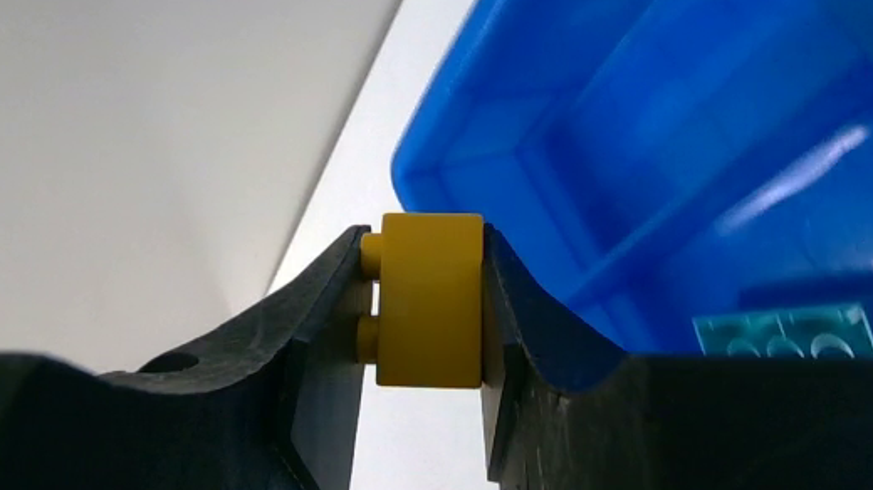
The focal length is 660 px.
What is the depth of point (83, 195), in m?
0.466
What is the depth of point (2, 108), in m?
0.359
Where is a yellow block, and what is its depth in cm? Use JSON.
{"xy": [425, 255], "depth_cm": 12.9}
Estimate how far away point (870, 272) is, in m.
0.208
